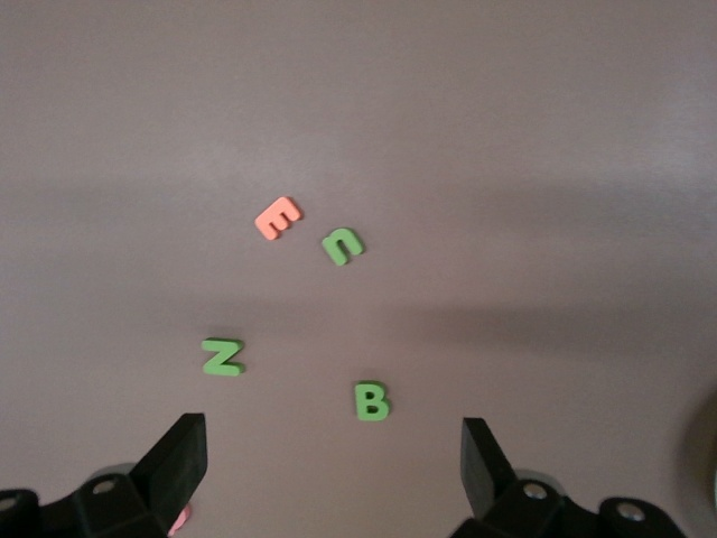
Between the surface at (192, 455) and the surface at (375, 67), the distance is 268 mm.
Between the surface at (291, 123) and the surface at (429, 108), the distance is 100 mm.
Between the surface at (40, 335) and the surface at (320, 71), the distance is 333 mm.
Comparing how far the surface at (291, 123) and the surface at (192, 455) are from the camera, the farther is the surface at (291, 123).
